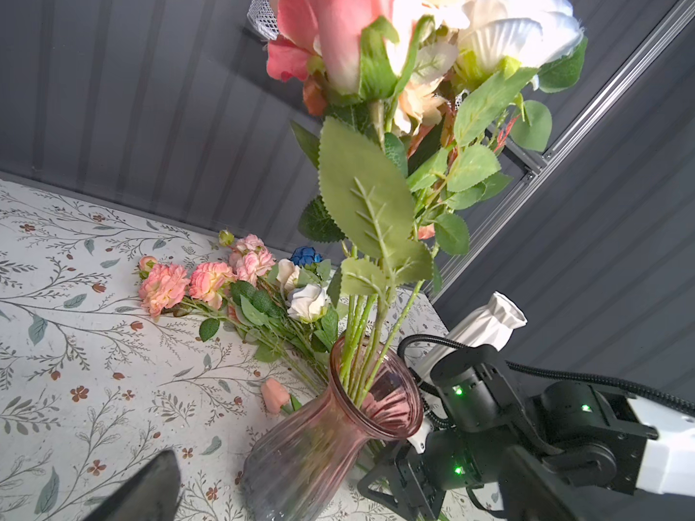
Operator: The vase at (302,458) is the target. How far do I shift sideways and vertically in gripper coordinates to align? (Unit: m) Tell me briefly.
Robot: It's 0.032 m to the left and 0.188 m down.
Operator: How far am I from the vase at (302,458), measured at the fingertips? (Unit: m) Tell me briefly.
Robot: It's 0.238 m.
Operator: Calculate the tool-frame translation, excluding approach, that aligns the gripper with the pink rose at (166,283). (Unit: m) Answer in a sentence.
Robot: Move the gripper 0.227 m to the left and 0.110 m down.
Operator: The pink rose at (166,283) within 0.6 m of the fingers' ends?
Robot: yes
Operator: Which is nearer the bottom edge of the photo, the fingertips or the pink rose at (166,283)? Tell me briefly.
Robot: The fingertips are nearer the bottom of the photo than the pink rose at (166,283).
